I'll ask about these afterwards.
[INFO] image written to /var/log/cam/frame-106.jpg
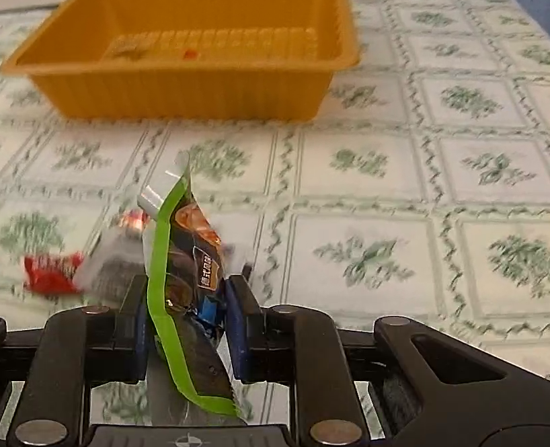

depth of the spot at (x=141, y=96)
Approximately 35.7 cm.
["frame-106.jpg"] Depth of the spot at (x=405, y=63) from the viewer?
Close to 43.0 cm.
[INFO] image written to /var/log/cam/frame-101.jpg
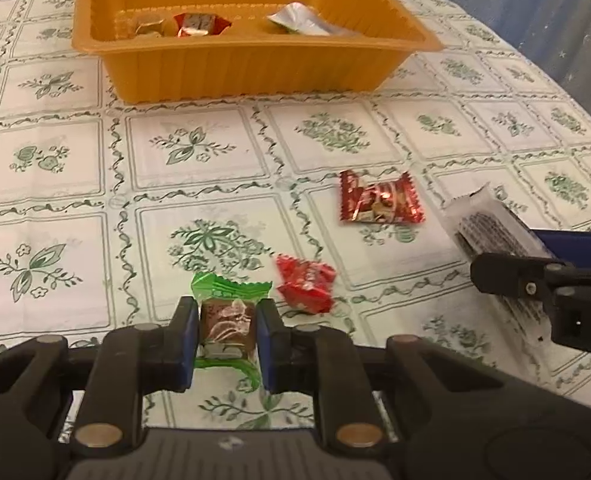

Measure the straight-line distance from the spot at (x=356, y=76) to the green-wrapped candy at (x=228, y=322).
Looks like 25.7 cm.
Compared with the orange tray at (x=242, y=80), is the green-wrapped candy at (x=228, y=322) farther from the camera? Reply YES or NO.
NO
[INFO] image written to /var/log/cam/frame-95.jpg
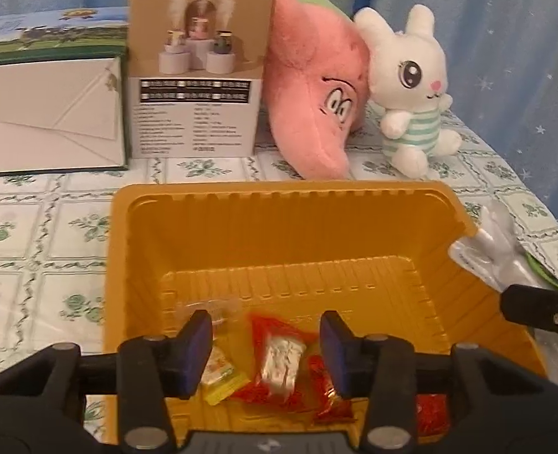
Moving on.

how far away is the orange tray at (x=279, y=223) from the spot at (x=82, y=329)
roughly 16.3 cm
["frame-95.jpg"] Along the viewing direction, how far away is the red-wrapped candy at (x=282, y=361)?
It's roughly 23.9 cm from the lens.
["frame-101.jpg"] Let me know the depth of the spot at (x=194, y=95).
Depth: 30.1 cm.
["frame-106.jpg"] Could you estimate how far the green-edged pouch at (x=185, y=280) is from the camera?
Around 12.5 cm.
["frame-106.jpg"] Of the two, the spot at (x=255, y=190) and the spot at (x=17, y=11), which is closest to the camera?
That would be the spot at (x=255, y=190).
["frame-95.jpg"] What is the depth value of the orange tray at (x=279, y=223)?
Looks like 30.7 cm.
